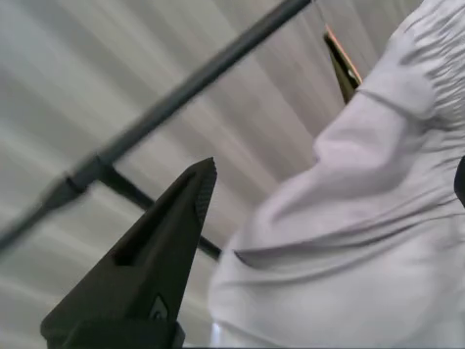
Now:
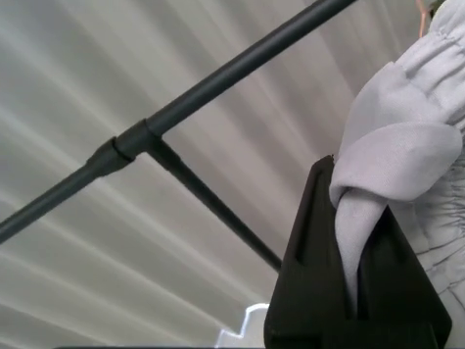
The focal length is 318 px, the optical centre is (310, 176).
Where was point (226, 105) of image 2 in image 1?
[166, 127]
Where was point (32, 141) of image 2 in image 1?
out of view
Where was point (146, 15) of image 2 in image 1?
[71, 47]
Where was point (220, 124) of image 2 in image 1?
[163, 145]
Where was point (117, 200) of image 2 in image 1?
[61, 237]
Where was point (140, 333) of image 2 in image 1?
out of view
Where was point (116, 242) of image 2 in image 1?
[64, 281]
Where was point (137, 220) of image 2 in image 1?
[86, 254]
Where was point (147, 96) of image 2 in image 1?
[82, 127]
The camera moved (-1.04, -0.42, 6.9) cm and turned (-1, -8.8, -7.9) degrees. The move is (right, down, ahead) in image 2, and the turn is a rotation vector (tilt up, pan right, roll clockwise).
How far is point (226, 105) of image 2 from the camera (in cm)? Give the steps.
In image 1: (166, 127)
Lens distortion: small
Without the rotation = (166, 127) rotated by (1, 8.8, 7.9) degrees = (229, 109)
Disparity in y = 109 - 105 = 4 px, too small to triangulate
Depth ~ 100.4 cm
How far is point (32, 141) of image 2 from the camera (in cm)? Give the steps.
In image 1: out of view, so can't triangulate
Depth ~ 85.1 cm
